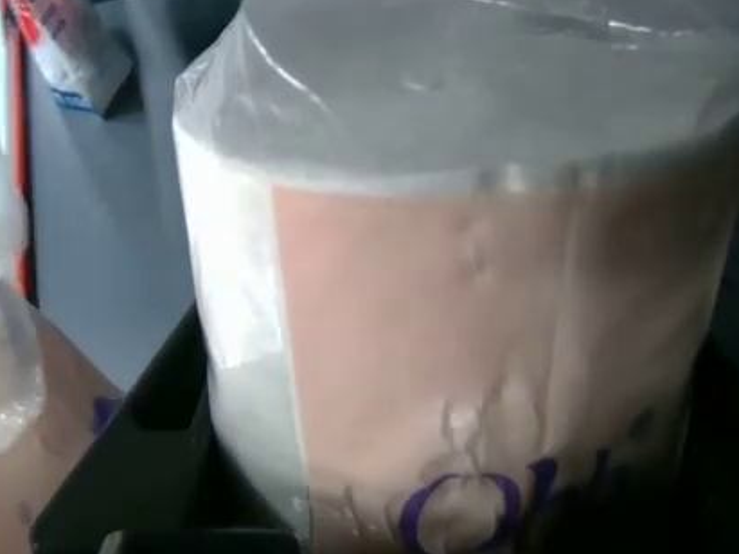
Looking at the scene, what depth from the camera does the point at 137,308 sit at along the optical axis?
0.359 m

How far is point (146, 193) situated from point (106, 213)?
3.0 centimetres

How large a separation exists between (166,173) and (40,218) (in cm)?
8.9

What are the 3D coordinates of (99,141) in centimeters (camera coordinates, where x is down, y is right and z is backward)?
(-10.4, -20.7, -45.5)

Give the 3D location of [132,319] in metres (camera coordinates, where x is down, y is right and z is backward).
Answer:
(0.025, -0.142, -0.354)

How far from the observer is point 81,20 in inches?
15.98

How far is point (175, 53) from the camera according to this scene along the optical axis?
485mm

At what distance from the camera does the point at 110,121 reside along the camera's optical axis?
46.9 cm

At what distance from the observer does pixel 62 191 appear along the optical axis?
421 mm

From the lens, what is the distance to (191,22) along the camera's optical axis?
0.495 metres

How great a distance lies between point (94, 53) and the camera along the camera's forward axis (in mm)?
424

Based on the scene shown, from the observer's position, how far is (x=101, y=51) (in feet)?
1.411

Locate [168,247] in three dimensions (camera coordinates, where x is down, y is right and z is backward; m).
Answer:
(-0.019, -0.131, -0.387)

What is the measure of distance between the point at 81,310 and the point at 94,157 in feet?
0.468

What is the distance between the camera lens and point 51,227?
1.313ft
